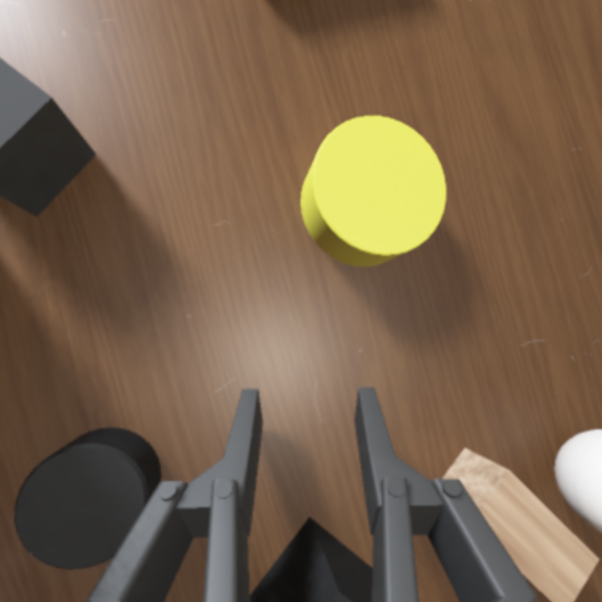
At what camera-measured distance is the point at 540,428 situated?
159mm

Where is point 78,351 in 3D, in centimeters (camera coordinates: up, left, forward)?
(-1.9, 8.2, 12.7)

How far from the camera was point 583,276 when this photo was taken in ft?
0.563

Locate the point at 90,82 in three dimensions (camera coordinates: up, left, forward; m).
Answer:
(0.085, 0.082, 0.136)

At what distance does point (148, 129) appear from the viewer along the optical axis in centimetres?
13.9

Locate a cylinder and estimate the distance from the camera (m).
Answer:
(86, 498), 0.104 m

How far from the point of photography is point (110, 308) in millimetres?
130

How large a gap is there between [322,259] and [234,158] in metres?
0.056

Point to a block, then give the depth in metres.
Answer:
[527, 530], 0.125 metres

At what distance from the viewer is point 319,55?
0.510 feet

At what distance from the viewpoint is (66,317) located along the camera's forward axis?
0.127 metres

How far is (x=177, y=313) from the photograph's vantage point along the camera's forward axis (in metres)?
0.134

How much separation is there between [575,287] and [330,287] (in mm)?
129

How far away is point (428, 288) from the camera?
0.155m
